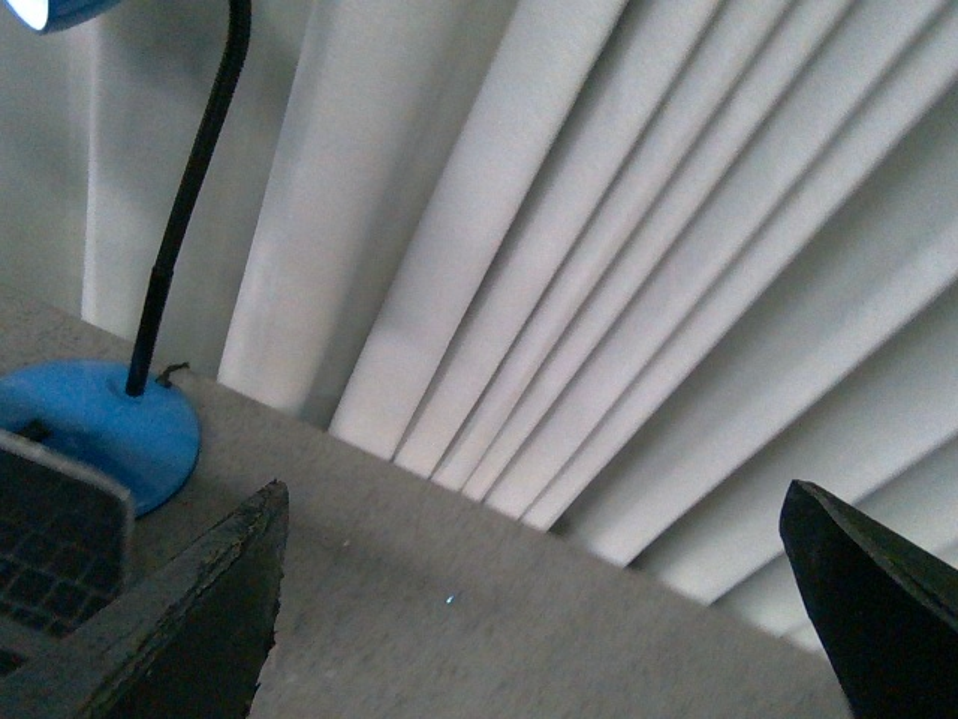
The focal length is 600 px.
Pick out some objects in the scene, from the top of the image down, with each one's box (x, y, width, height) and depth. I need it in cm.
blue desk lamp: [0, 0, 251, 515], 40.0 cm
white curtain: [0, 0, 958, 646], 36.6 cm

